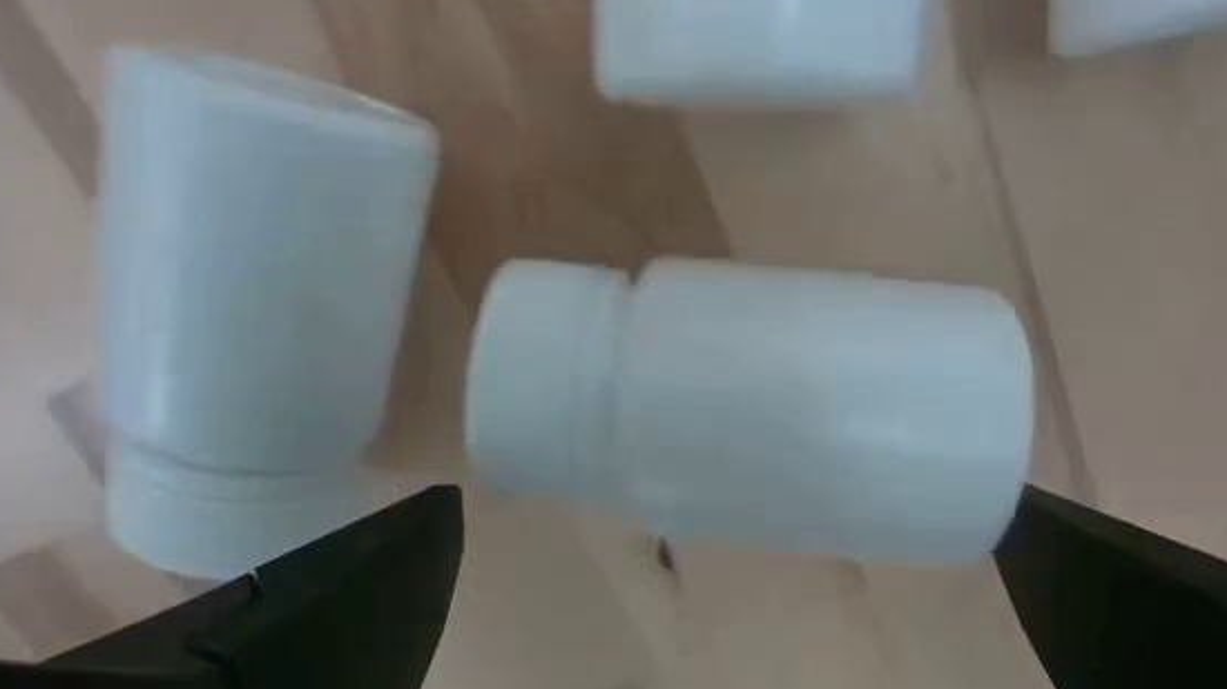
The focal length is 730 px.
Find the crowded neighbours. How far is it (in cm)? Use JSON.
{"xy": [246, 317], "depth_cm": 9.3}
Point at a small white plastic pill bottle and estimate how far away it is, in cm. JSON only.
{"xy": [759, 420], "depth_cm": 8.9}
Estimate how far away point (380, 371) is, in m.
0.107
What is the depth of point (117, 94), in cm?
8.8
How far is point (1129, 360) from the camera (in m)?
0.120
